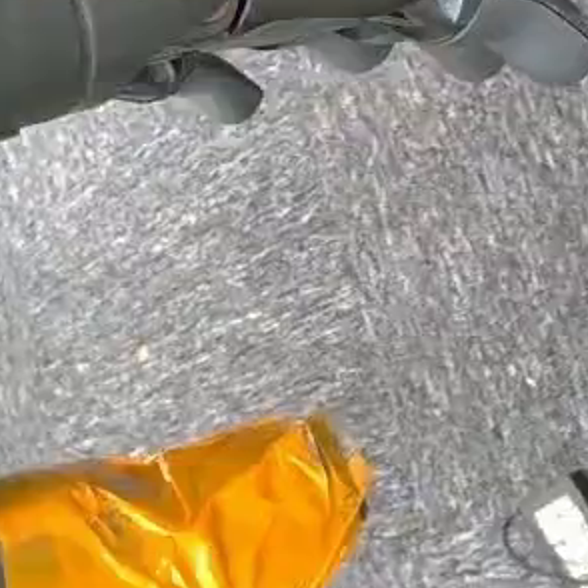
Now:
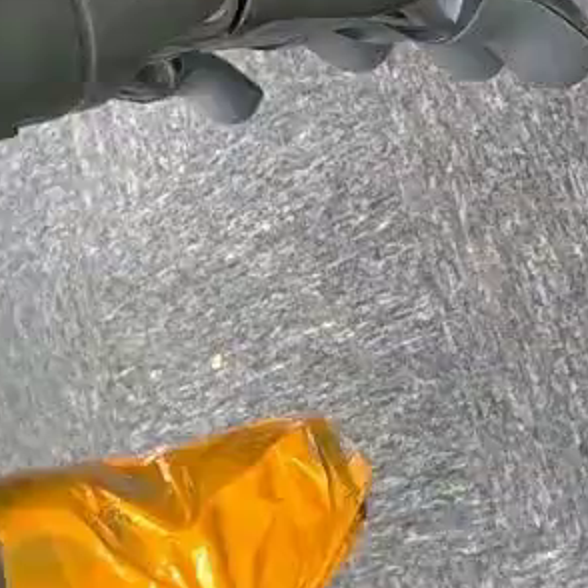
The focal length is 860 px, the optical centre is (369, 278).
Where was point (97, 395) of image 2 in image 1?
[24, 389]
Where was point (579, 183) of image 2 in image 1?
[492, 176]
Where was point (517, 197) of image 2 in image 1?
[434, 189]
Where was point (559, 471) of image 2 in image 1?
[473, 454]
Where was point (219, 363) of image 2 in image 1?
[145, 355]
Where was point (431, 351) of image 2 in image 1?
[352, 340]
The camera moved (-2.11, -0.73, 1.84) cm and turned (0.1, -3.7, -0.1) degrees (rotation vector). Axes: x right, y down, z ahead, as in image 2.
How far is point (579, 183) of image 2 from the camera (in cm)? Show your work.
Same point in image 1: (492, 176)
Lens distortion: small
With the camera's turn undone = (492, 176) rotated by (-0.1, 3.7, 0.1) degrees = (549, 177)
Disparity in x = 549 - 579 = -30 px
Pixels from centre = 549 - 369 = 180 px
Depth = (focal length * move right - pixels from centre * move ahead) / disparity = (860 * (-2.11) - 180 * 1.84) / (-30) = (-1814.6 - 331.2) / (-30) = -2145.8 / (-30) = 71.5 cm
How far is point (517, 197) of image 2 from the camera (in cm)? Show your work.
Same point in image 1: (434, 189)
Lens distortion: small
With the camera's turn undone = (434, 189) rotated by (-0.1, 3.7, 0.1) degrees = (490, 190)
Disparity in x = 490 - 517 = -27 px
Pixels from centre = 490 - 369 = 121 px
Depth = (focal length * move right - pixels from centre * move ahead) / disparity = (860 * (-2.11) - 121 * 1.84) / (-27) = (-1814.6 - 222.64) / (-27) = -2037.24 / (-27) = 75.5 cm
